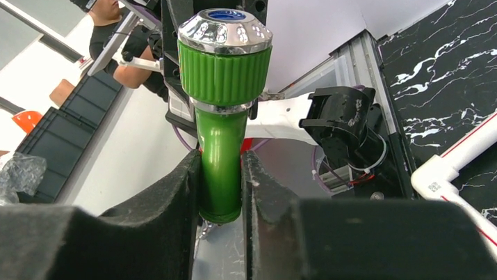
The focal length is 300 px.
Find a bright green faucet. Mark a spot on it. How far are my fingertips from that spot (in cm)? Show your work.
Where the fingertips would meet: at (221, 156), depth ≈ 14.9 cm
Bright green faucet: at (223, 37), depth ≈ 10.9 cm
Ahead = object depth − fingertip depth = 10.9 − 14.9 = -4.0 cm
Right of the fingertips ≈ 0.3 cm
Down from the fingertips ≈ -4.8 cm
Distance = √(ahead² + right² + down²) = √((-4.0)² + 0.3² + (-4.8)²) = 6.3 cm
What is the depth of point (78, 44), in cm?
263.8
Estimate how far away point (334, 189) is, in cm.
49.2
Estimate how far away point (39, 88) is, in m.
2.292
